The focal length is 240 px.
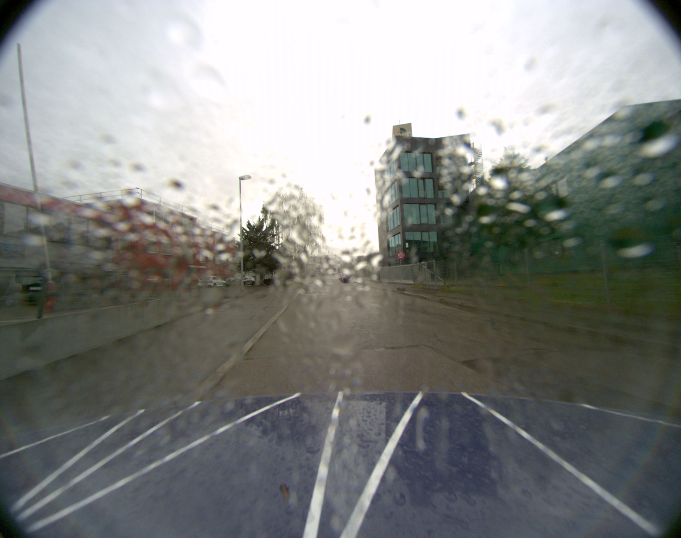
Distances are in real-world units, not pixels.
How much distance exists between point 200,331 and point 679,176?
71.2ft

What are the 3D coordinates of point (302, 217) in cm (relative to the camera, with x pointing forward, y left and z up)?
(2938, 479, 659)

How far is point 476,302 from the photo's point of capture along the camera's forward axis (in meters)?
11.0

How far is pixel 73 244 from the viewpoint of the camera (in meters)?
16.1

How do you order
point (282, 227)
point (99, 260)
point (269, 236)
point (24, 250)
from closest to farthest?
point (24, 250) < point (99, 260) < point (269, 236) < point (282, 227)

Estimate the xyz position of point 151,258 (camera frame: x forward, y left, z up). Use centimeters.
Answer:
(2507, 1998, 134)

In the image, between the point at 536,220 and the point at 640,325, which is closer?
the point at 640,325

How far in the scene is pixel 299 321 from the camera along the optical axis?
860 centimetres

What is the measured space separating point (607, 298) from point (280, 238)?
102 feet

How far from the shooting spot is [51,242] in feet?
49.3

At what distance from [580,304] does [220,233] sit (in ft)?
145

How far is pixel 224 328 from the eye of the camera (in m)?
7.43

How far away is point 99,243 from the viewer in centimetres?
1835

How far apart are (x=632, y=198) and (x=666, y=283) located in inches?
223

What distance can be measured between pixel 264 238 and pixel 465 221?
3028cm

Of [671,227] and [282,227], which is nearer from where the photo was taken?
[671,227]

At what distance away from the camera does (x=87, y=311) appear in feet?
23.9

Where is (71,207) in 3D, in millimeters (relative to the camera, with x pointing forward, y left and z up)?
(16067, 18144, 4316)

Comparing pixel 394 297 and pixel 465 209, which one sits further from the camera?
pixel 465 209

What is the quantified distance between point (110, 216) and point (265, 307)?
16.5 meters

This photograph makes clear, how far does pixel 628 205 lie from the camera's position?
471 inches

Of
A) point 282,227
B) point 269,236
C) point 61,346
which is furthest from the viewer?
point 282,227

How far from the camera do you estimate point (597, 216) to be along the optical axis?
44.9 feet
